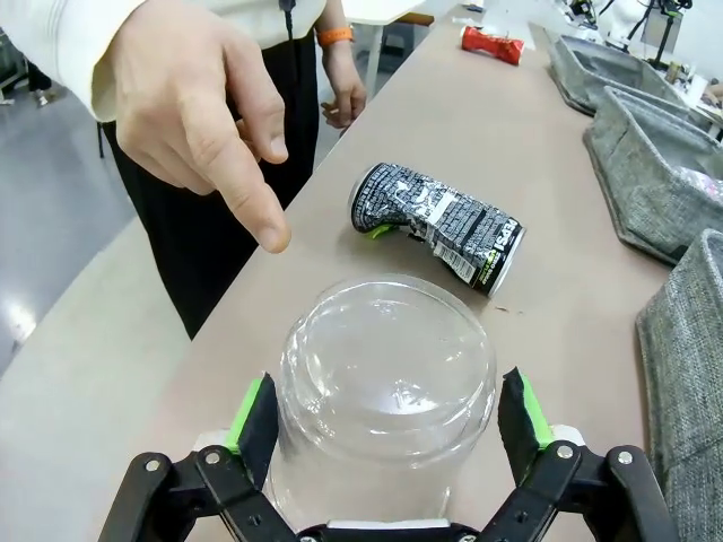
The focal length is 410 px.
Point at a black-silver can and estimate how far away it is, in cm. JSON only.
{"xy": [468, 232], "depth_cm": 24.3}
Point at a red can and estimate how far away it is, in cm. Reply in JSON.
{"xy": [503, 47], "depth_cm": 67.5}
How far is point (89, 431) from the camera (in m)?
0.932
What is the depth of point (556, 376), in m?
0.227
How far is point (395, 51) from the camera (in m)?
2.954
